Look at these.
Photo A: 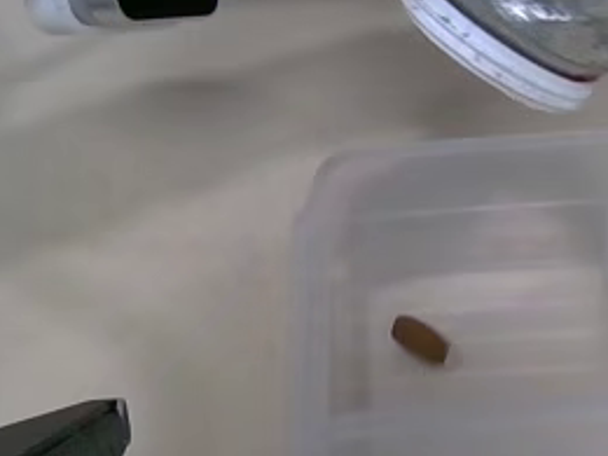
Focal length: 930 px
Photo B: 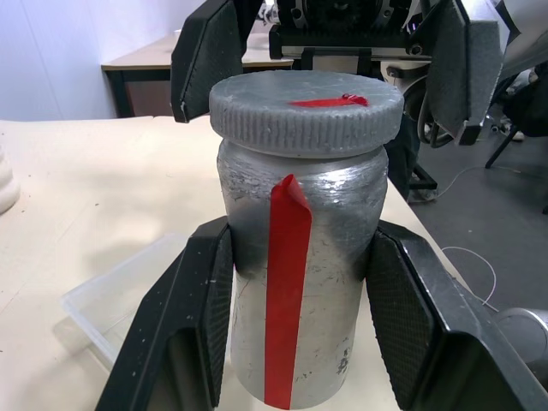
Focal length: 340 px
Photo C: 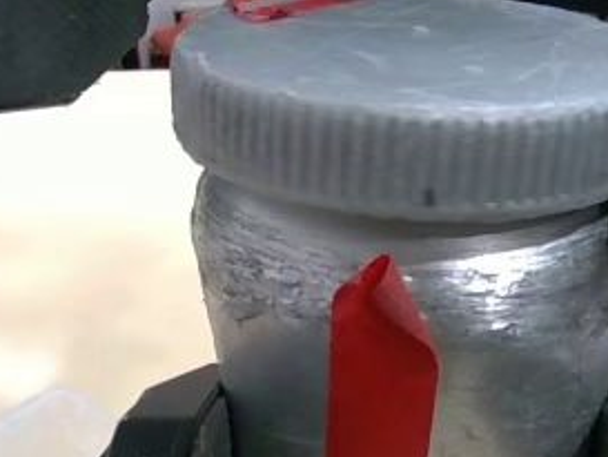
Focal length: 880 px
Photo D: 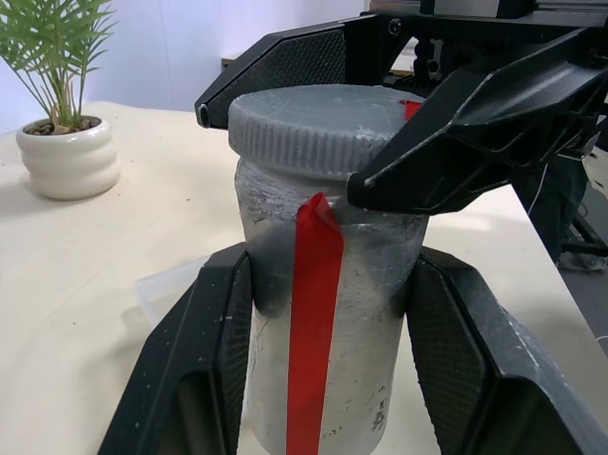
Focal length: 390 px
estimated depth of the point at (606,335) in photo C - 8 cm
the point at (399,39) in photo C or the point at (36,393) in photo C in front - the point at (399,39) in photo C
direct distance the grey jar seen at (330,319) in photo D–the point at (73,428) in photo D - 22 cm
